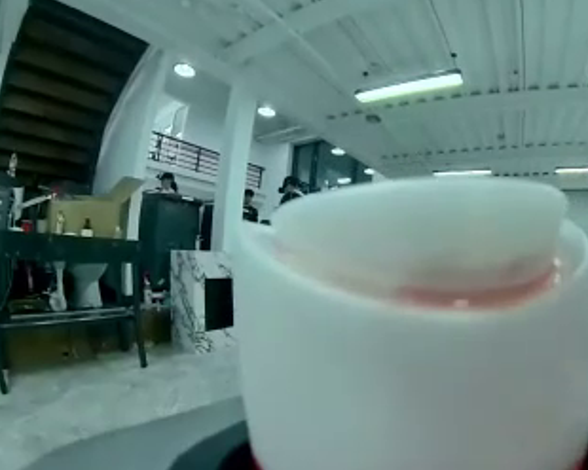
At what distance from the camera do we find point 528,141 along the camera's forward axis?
343.8 centimetres

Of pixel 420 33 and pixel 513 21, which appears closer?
pixel 513 21

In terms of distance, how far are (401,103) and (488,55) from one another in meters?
1.41

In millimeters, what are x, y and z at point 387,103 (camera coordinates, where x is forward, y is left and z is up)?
(3479, -1132, 1773)

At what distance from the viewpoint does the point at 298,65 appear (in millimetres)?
3037

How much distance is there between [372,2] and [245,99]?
172.2 cm

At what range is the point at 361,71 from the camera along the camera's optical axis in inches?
114.77

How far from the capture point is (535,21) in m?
1.45

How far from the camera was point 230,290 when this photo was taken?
8.299 ft

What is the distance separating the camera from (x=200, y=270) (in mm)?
2325

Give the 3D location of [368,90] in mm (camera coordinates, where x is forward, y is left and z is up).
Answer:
(2734, -679, 1511)

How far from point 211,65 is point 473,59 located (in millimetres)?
2637

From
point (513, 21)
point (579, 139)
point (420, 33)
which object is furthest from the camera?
point (579, 139)

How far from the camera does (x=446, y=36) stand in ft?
6.71

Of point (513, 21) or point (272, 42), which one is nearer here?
point (513, 21)

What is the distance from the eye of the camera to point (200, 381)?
5.853 feet

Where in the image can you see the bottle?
(418, 398)

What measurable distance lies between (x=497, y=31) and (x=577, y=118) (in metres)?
2.12
